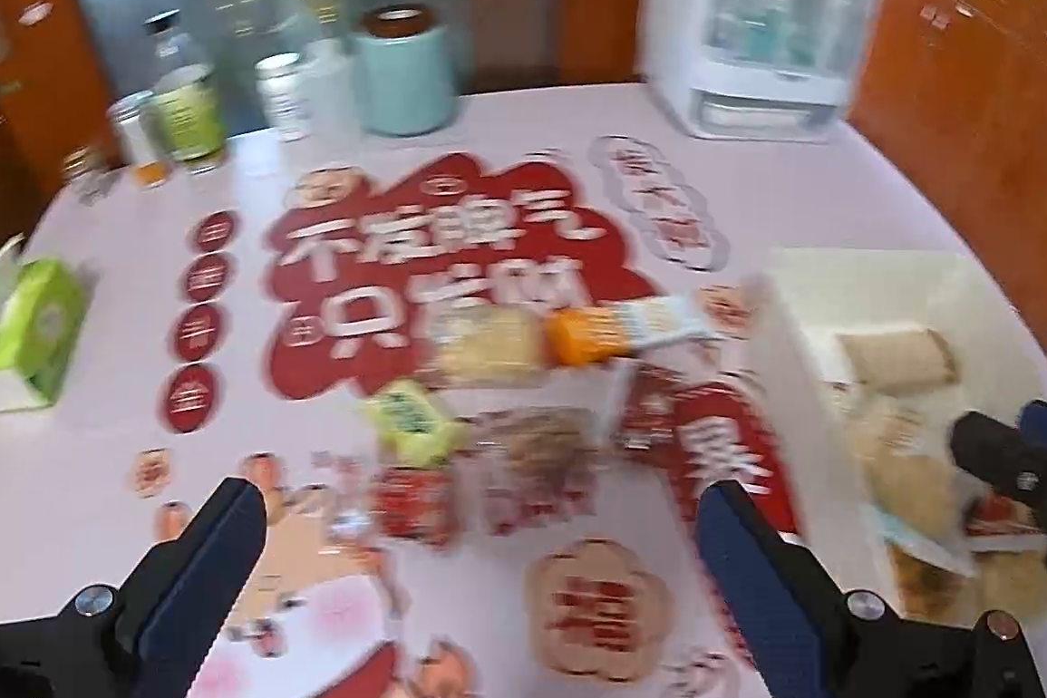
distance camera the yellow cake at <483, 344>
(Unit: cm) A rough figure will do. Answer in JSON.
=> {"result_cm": 38}
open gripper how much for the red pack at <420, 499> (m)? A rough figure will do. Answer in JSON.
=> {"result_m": 0.05}
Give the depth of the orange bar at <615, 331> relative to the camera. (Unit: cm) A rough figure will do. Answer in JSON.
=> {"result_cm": 40}
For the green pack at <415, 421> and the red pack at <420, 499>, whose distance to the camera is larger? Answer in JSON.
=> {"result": "green pack"}
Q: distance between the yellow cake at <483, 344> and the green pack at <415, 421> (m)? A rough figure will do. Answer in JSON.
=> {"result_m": 0.07}
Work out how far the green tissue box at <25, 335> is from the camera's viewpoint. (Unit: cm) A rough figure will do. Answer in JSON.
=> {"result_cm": 36}
